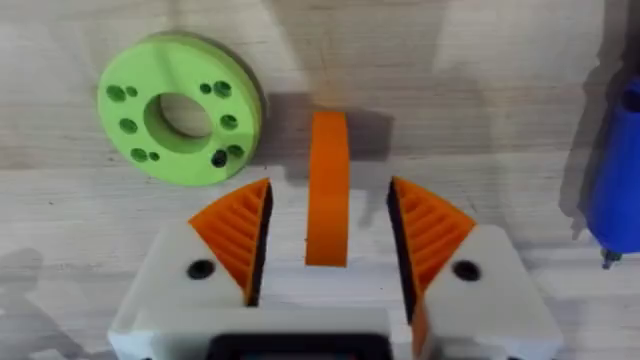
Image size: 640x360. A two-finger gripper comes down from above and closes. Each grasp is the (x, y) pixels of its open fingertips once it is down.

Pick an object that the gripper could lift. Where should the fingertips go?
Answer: [[100, 45], [184, 107]]

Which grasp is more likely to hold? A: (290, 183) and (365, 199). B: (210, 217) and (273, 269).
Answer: A

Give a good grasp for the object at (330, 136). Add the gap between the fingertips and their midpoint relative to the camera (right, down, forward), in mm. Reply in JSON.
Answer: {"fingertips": [[287, 190], [370, 195]], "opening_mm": 41, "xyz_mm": [2, 9, 183]}

